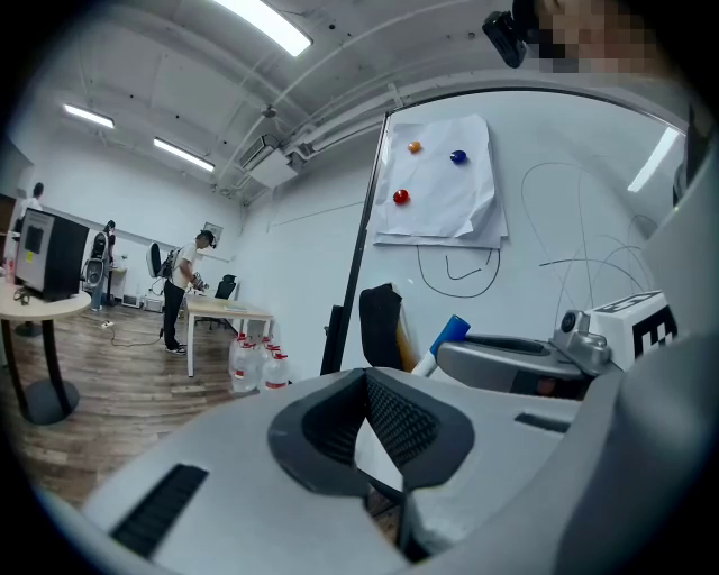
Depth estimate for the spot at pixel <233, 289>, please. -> about 2899 millimeters
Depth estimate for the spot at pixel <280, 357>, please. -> about 1458 millimeters
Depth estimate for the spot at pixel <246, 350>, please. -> about 1446 millimeters
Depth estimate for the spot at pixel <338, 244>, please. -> about 1635 millimeters
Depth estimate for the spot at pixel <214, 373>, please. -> about 1480 millimeters
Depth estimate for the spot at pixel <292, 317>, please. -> about 1833 millimeters
